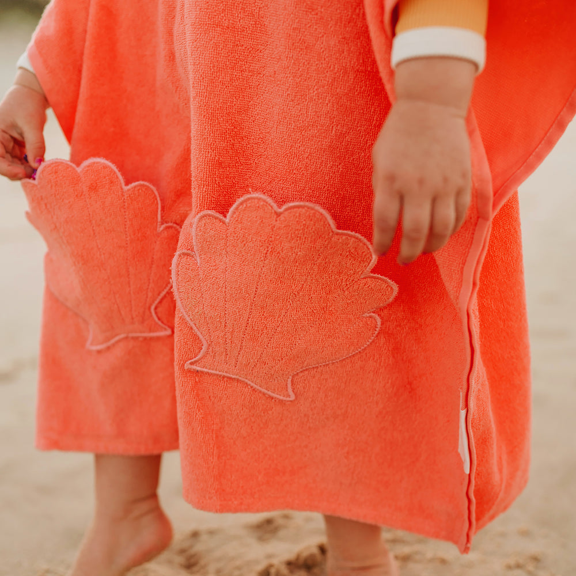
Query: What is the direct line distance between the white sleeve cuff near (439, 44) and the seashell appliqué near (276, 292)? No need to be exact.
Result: 22 centimeters.
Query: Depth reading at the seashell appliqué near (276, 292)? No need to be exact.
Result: 68 centimeters.
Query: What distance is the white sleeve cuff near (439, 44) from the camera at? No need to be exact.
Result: 54 centimeters.
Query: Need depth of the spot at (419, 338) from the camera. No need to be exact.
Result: 71 centimeters.
